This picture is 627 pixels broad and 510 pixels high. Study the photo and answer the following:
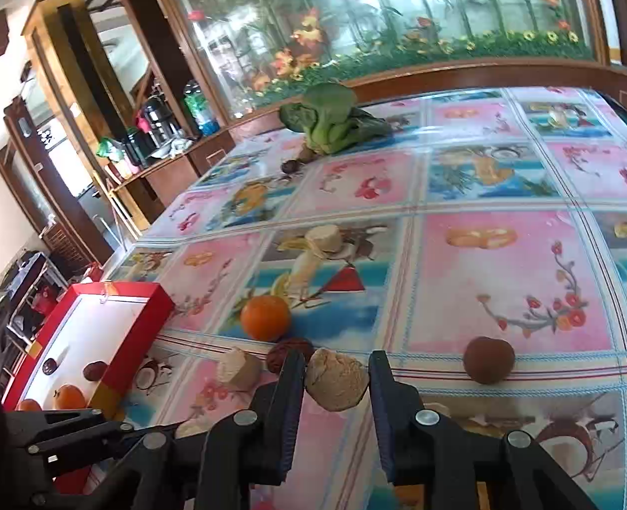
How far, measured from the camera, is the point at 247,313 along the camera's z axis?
188 mm

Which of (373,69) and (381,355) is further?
(373,69)

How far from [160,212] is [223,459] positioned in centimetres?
227.3

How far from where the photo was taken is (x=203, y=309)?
25.1 centimetres

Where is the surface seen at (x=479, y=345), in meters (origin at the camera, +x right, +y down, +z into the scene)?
(0.073, 0.039, 0.117)

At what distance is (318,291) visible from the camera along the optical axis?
213 mm

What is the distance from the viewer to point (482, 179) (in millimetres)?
244

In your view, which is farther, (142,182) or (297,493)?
(142,182)

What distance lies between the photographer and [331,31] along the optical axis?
101.4 centimetres

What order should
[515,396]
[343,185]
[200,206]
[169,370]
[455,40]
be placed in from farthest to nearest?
[455,40]
[200,206]
[343,185]
[169,370]
[515,396]

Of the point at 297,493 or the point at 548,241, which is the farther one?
the point at 548,241

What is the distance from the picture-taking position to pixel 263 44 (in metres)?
1.11

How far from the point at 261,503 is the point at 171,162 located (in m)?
1.59

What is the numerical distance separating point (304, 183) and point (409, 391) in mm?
316

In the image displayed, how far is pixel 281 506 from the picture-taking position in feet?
0.35

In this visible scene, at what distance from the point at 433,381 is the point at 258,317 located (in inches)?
4.25

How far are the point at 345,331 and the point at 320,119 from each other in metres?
0.31

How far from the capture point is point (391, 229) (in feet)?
0.77

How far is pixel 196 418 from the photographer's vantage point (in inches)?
6.49

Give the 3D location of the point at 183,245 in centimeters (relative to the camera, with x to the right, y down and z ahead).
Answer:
(-16.9, -1.4, 37.6)

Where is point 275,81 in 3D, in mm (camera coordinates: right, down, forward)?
(-179, -776, 1212)

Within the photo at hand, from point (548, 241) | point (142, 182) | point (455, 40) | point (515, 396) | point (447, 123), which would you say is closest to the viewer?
point (515, 396)

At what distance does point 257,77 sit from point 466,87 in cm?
89.2
